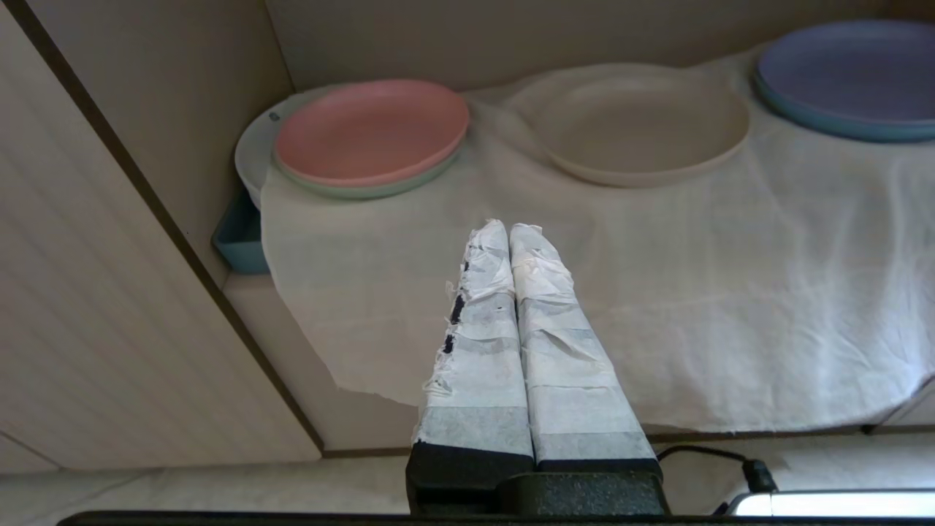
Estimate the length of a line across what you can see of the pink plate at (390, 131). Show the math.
Physical size ≈ 19.5 cm
Endpoints: (275, 147), (468, 121)
Apparent size = sqrt((468 - 275)^2 + (147 - 121)^2) = 195 px
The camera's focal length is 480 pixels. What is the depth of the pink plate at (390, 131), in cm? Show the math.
Distance from the camera = focal length * physical size / apparent size = 480 * 19.5 / 195 = 48.0 cm
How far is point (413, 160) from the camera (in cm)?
47.0
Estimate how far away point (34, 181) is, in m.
0.355
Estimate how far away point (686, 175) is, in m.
0.424
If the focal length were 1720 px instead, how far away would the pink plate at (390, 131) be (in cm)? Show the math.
Distance from the camera = focal length * physical size / apparent size = 1720 * 19.5 / 195 = 172.0 cm
